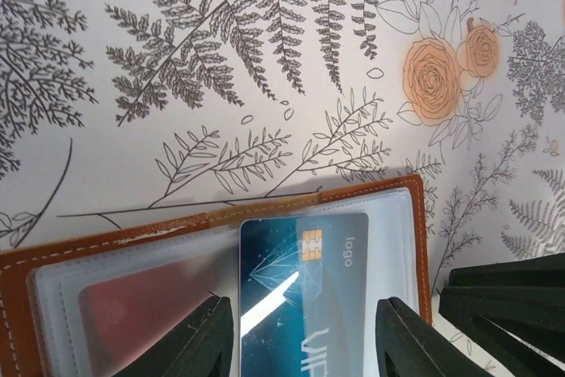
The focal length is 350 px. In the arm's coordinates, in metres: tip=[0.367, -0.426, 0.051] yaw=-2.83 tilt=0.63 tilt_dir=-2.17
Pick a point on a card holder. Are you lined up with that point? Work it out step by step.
Card holder: pixel (78, 351)
Spot straight below the gripper: (268, 287)
Offset right in the picture ≈ -0.057 m
Offset up in the picture ≈ -0.010 m
Picture right, in the arm's axes = (cos(yaw), sin(yaw)) = (cos(-2.83), sin(-2.83)) = (-0.952, -0.307)
Picture up, in the arm's axes = (-sin(yaw), cos(yaw)) = (0.307, -0.952)
Move = offset right × picture right + offset up × picture up = -0.057 × (-0.952, -0.307) + (-0.010) × (0.307, -0.952) = (0.051, 0.027) m
Goal = tip + move = (0.367, -0.426) + (0.051, 0.027) = (0.418, -0.399) m
Length of the move = √(0.051² + 0.027²) = 0.058 m
Lined up (within 0.02 m)? 0.058 ≥ 0.02, so no
